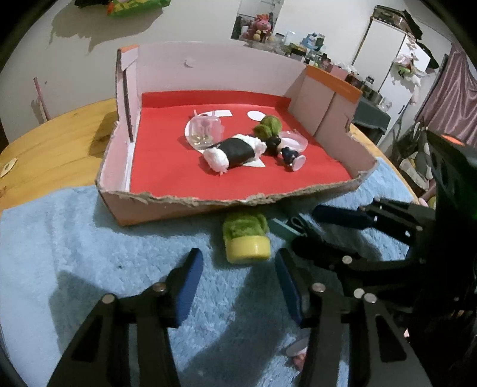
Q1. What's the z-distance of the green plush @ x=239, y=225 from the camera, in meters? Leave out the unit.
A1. 0.119

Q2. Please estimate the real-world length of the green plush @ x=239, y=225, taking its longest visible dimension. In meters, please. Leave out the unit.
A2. 0.031

